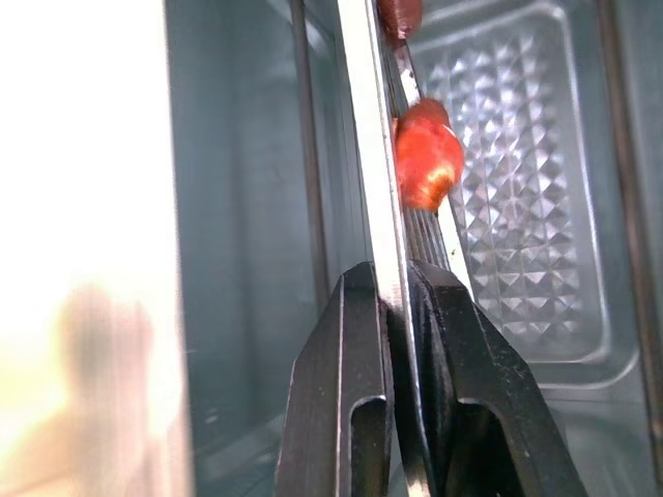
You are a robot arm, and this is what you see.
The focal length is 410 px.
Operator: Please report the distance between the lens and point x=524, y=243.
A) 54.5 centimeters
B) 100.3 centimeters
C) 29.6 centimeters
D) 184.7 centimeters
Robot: C)
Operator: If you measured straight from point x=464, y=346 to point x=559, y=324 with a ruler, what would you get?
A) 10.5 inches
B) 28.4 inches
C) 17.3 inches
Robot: A)
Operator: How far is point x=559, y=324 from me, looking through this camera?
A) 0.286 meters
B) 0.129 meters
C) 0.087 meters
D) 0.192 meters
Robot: A)
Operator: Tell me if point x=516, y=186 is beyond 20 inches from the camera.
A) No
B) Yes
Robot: A)
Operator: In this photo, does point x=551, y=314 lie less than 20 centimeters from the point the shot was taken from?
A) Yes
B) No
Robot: B)
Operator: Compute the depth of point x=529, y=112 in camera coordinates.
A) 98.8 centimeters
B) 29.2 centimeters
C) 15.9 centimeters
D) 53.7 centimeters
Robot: B)
